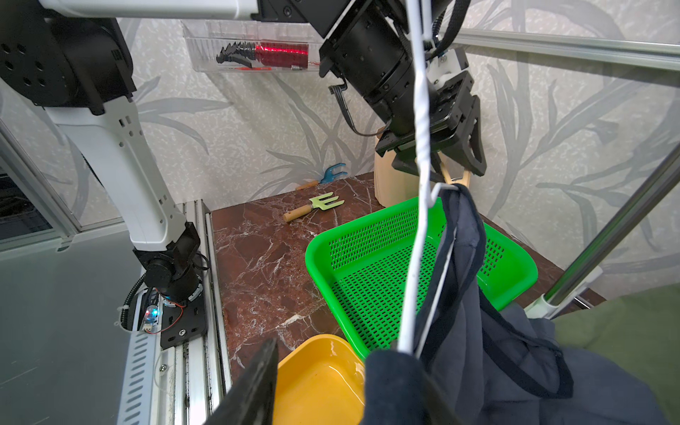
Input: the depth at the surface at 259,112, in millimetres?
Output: 660 mm
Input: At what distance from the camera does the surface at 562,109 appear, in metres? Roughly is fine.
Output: 0.50 m
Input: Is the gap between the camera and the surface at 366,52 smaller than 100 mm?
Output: no
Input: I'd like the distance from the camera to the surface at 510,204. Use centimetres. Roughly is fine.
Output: 64 cm
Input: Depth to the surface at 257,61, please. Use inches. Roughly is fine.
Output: 20 in
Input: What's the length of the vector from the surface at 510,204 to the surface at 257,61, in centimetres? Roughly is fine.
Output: 71 cm
